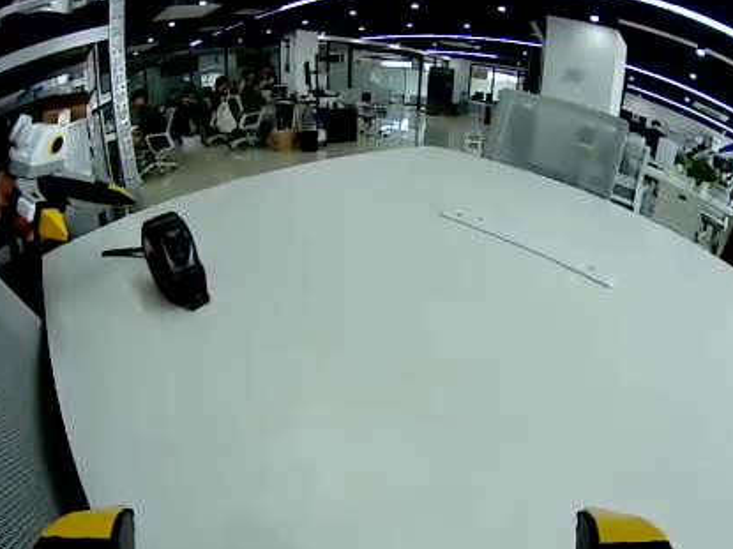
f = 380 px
Looking at this photo, what's the depth of the spot at pixel (617, 237)? (Unit: millimeters) No need to be exact. Spell it out.
Answer: six hundred thirty millimetres
Length of the straight line joining the spot at pixel (131, 346) and the spot at pixel (170, 318)? (Unit: millimeters) No need to be exact. Spell it out.
Answer: fifty-two millimetres
Along the camera's viewing axis, how much farther is the spot at pixel (207, 32) than the spot at pixel (94, 112)? (Unit: millimeters) No need to be exact. Spell it out.
Answer: three thousand seven hundred twenty-six millimetres
If you stretched a string from the spot at pixel (166, 168) straight to the spot at pixel (94, 112), how long would it be? (Unit: millimeters) No need to be exact. Spell it out.
Answer: two thousand eight hundred sixty-four millimetres
Work out how far the spot at pixel (170, 318) is from the camera's viewpoint. (Unit: millimeters) No need to be exact. Spell it out.
Answer: three hundred forty millimetres
What is the distance between the camera and the spot at pixel (633, 143)? (Unit: millimeters) No need to be exact. Spell it out.
Answer: two thousand one hundred eighty-six millimetres
Check whether the spot at pixel (166, 168) lies at a greater depth than the spot at pixel (131, 346). Reply YES or NO.
Answer: YES
